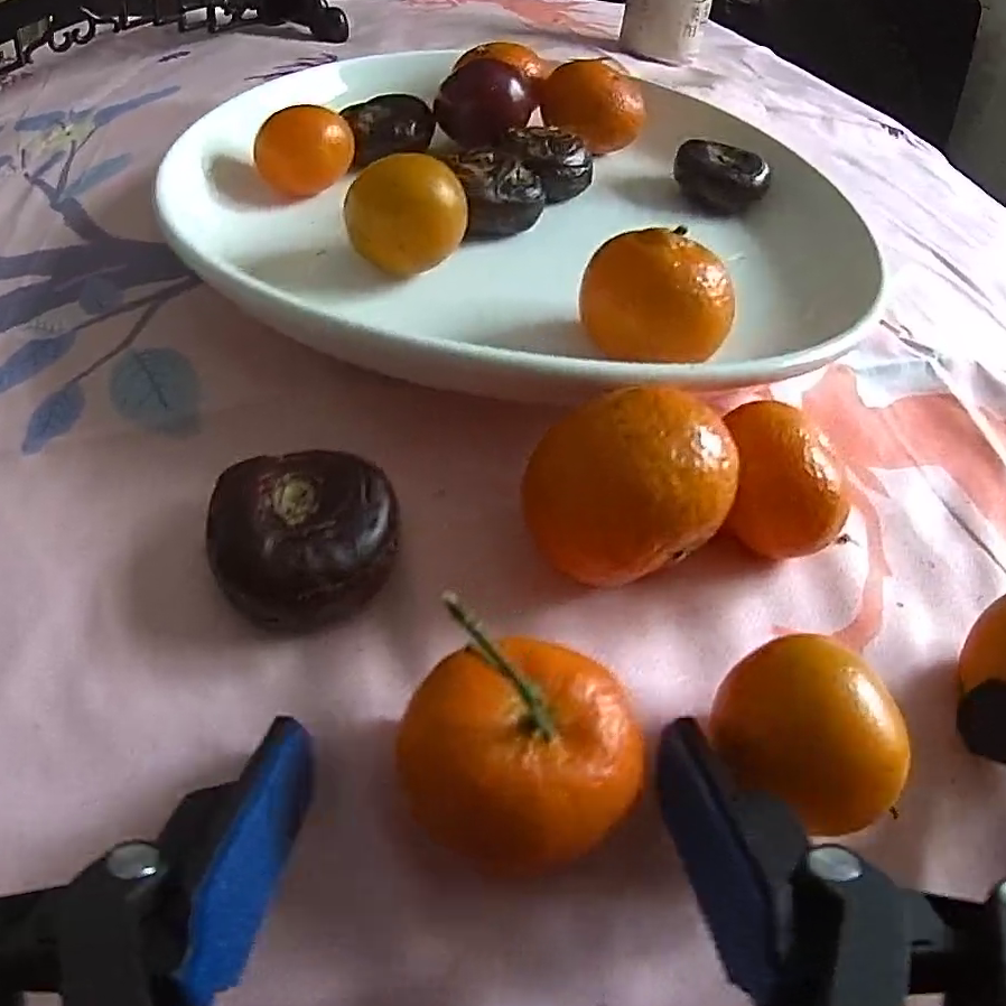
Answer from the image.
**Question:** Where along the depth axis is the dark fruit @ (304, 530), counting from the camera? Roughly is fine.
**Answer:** 13 centimetres

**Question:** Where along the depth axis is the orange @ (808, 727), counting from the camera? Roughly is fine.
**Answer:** 10 centimetres

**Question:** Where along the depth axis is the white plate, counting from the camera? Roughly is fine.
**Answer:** 19 centimetres

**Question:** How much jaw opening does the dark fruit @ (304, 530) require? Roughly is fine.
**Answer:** 4 centimetres

